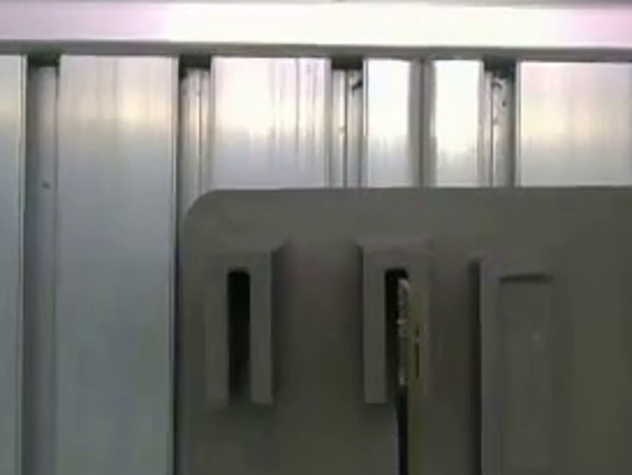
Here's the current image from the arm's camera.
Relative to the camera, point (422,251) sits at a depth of 8.3 inches.
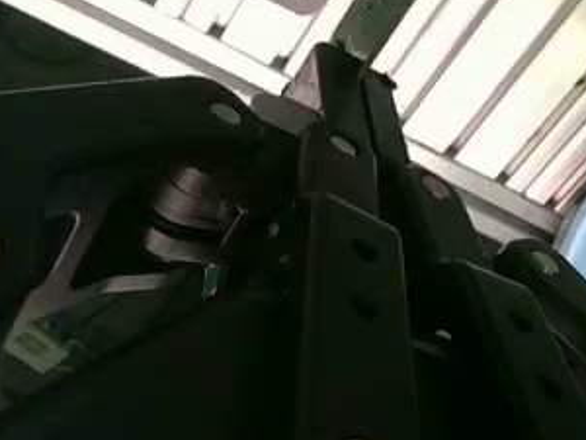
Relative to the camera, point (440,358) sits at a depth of 3.8 inches.
